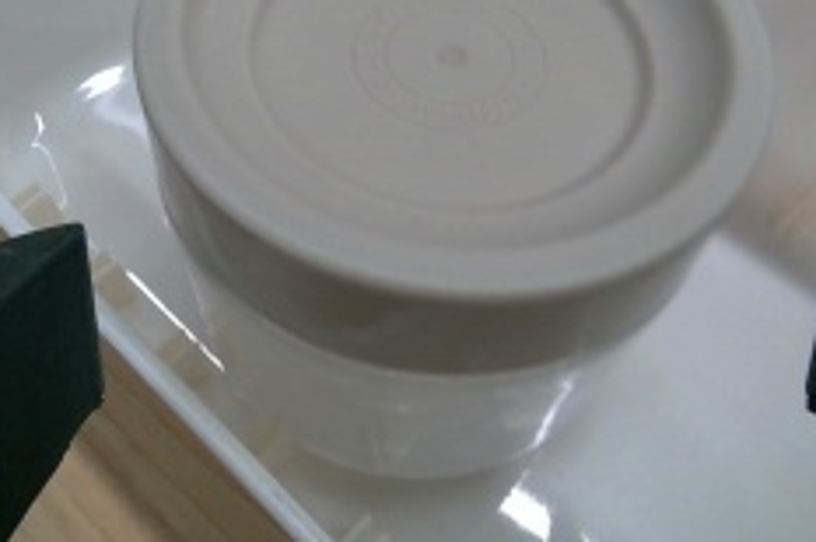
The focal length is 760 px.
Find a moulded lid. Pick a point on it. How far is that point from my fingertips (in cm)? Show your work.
Where the fingertips would meet: at (444, 253), depth ≈ 11.2 cm
Moulded lid: at (453, 82), depth ≈ 9.8 cm
Ahead = object depth − fingertip depth = 9.8 − 11.2 = -1.4 cm
Right of the fingertips ≈ 0.0 cm
Down from the fingertips ≈ -2.3 cm
Distance = √(ahead² + right² + down²) = √((-1.4)² + 0.0² + (-2.3)²) = 2.7 cm
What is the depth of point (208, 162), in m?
0.082
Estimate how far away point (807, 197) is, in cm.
17.2
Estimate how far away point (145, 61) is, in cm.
8.9
